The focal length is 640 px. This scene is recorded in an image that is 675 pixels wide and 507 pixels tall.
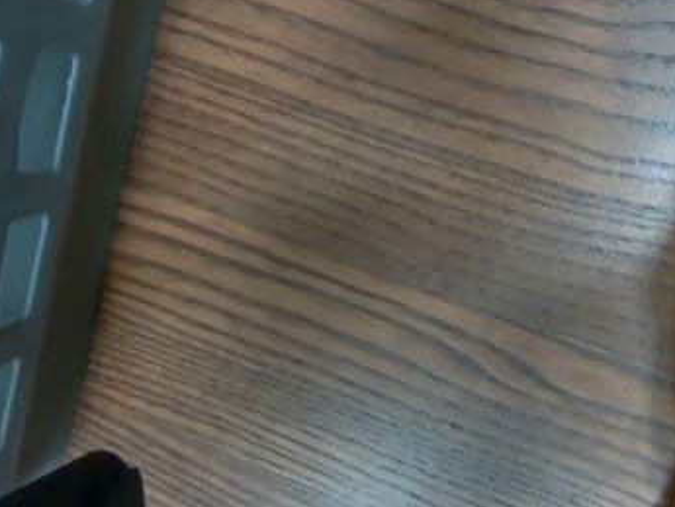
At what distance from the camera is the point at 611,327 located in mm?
162

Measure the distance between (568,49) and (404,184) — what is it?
0.055 m

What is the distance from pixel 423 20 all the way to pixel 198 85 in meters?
0.066

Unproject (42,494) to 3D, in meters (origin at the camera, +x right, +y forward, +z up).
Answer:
(-0.036, 0.083, -0.030)

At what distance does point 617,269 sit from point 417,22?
0.083 meters

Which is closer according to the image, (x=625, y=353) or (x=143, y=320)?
(x=625, y=353)

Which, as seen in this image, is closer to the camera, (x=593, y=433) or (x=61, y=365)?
(x=593, y=433)

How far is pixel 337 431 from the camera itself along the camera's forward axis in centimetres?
19.1

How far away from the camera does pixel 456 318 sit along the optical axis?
0.175m

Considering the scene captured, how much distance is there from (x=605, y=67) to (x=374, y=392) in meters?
0.109

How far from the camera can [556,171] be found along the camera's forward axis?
0.160 meters

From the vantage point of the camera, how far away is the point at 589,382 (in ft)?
0.543

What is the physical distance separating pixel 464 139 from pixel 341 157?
3.5cm

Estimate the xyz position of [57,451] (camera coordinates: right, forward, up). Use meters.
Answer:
(-0.088, 0.217, -0.063)

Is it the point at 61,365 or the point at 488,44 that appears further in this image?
the point at 61,365

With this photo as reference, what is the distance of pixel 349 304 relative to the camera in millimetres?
184

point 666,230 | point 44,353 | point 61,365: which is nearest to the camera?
point 666,230

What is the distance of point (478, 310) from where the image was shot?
0.172m

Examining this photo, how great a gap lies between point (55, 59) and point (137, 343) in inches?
3.80

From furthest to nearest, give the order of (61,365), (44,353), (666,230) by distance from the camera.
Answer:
(61,365) > (44,353) > (666,230)

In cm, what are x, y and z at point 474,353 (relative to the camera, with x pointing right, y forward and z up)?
(3.9, 17.5, -2.8)

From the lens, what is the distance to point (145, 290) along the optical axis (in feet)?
0.669

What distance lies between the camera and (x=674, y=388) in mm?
158
